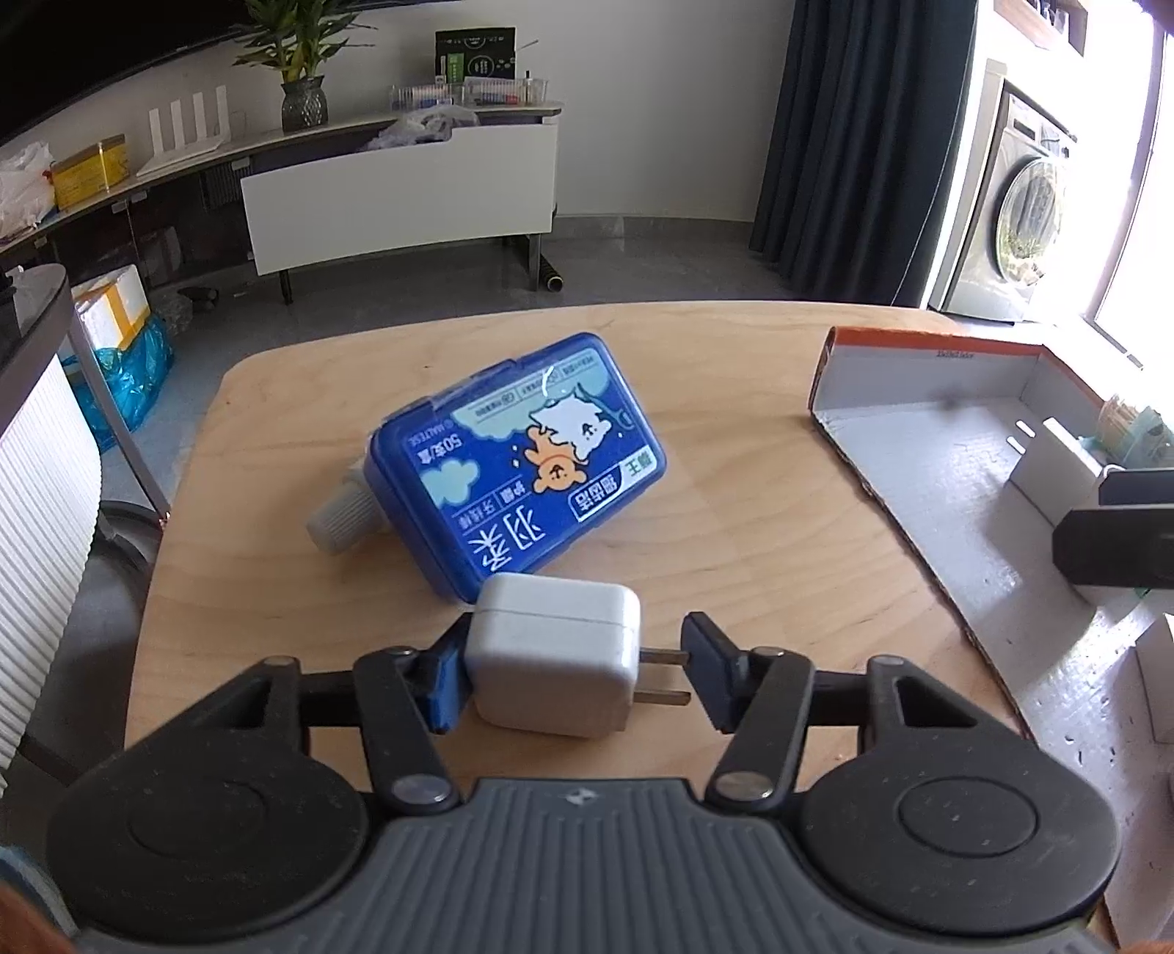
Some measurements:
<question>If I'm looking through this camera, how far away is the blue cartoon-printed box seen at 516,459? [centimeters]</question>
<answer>15.4 centimeters</answer>
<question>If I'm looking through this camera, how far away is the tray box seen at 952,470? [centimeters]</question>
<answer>23.0 centimeters</answer>
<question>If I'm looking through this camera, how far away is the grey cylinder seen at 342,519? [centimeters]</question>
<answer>16.5 centimeters</answer>
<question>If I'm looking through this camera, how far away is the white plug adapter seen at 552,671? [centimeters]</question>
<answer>11.1 centimeters</answer>
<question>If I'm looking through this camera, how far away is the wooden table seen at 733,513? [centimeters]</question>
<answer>20.3 centimeters</answer>
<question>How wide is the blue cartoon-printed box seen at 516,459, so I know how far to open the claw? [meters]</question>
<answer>0.057 meters</answer>
